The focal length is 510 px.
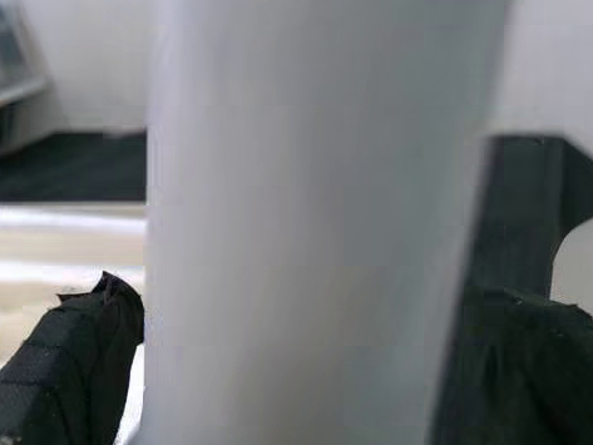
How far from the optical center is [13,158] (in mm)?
778

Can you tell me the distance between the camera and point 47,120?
86.6 cm

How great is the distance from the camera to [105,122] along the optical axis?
2.702 feet

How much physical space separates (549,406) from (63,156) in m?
0.785

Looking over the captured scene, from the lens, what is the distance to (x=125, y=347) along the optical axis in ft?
0.278

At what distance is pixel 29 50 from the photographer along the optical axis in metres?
0.807

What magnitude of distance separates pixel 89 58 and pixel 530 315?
2.715 feet

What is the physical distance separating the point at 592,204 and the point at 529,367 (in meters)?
0.559

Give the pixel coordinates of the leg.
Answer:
[301,246]

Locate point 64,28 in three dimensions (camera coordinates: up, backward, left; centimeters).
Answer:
(29.9, -77.0, 35.7)

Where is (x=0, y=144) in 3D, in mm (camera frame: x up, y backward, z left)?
(127, -799, 480)

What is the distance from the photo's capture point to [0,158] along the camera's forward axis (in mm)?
788

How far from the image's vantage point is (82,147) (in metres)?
0.766

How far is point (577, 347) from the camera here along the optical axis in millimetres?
72

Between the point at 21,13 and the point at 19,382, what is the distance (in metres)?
0.893
